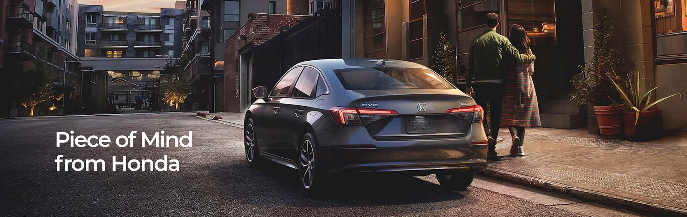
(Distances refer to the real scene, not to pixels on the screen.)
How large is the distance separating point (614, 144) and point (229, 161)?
575 centimetres

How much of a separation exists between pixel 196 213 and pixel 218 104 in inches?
1743

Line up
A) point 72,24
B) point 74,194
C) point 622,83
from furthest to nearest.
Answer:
1. point 72,24
2. point 622,83
3. point 74,194

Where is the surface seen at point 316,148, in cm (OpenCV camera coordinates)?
(-23, 35, 431)

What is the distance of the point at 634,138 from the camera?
770 cm

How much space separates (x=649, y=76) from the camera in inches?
331

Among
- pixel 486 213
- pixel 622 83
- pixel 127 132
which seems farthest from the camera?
pixel 127 132

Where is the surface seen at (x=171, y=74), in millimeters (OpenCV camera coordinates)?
(-24042, -4718, 69312)

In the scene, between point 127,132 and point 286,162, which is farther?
point 127,132

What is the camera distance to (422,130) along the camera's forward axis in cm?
426

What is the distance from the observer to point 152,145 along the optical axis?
973 centimetres

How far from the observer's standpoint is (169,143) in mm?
10289

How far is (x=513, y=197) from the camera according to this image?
4.66m

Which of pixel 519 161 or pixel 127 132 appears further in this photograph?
pixel 127 132

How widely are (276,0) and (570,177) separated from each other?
1834 inches

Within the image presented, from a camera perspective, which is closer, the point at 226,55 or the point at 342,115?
the point at 342,115

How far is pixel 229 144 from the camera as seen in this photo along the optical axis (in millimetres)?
10039

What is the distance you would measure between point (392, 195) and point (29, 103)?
141 ft

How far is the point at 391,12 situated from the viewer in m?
15.4

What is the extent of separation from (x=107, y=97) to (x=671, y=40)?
259 feet

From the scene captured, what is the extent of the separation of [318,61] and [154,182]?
7.44ft

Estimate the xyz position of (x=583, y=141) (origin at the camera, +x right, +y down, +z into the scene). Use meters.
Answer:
(3.84, 0.53, 7.94)

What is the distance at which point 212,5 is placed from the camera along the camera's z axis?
170ft
